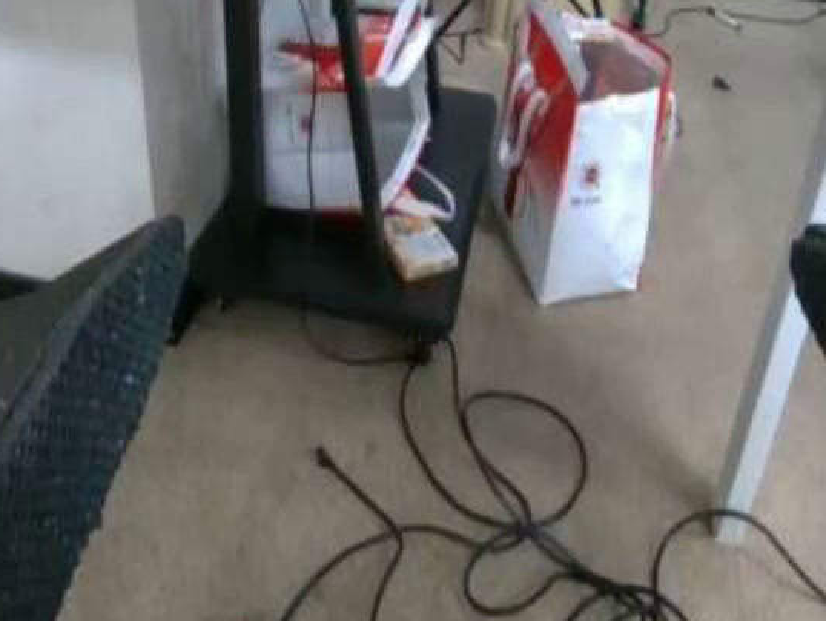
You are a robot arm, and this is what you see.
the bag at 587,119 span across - 0.277 m.
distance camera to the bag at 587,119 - 1.154 m.
